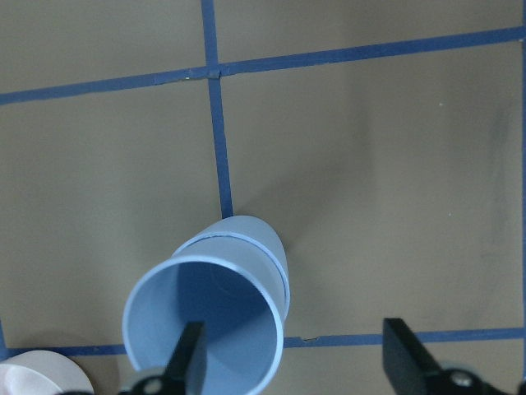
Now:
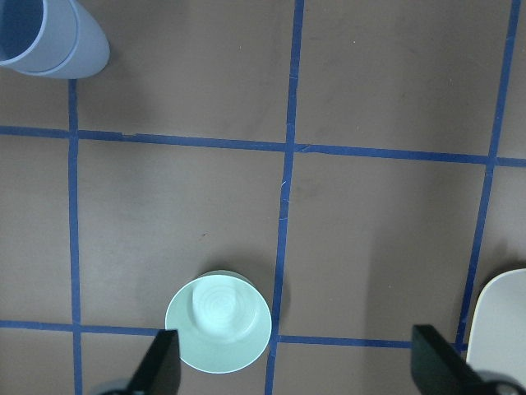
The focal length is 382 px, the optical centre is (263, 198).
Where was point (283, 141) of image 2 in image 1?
[521, 324]
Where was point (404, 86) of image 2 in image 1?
out of view
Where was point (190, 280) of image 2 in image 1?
out of view
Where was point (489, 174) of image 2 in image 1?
out of view
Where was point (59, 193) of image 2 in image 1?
out of view
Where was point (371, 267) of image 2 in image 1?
out of view
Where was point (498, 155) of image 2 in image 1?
out of view
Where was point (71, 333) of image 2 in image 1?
out of view
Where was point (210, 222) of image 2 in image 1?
out of view
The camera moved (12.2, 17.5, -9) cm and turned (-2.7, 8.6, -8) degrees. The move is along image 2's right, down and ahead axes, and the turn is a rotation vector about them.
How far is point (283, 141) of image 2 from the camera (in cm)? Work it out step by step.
In image 1: (521, 324)
Lens distortion: small
With the camera's turn undone = (521, 324) rotated by (2.7, -8.6, 8) degrees = (425, 323)
Shift in y = 323 - 141 = 182 px
Pixels from centre = 323 - 198 = 125 px
Depth = (focal length * move down - pixels from centre * move ahead) / shift = (382 * 17.5 - 125 * (-9)) / 182 = (6685 - (-1125)) / 182 = 7810 / 182 = 42.9 cm
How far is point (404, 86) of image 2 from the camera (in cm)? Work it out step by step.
In image 1: out of view, so can't triangulate
Estimated depth ≈ 41.8 cm
